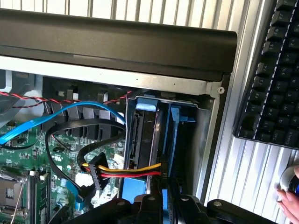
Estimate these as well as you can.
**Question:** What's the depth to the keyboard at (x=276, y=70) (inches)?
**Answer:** The depth is 9.8 in.

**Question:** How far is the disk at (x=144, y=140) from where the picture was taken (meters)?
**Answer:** Estimated at 0.163 m.

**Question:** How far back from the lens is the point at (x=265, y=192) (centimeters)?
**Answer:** That's 31.7 cm.

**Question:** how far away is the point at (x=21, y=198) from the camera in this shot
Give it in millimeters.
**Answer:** The camera is 347 mm from the point at (x=21, y=198).

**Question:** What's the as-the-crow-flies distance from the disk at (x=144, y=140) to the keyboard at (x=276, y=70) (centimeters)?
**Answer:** 21.5 cm or so.

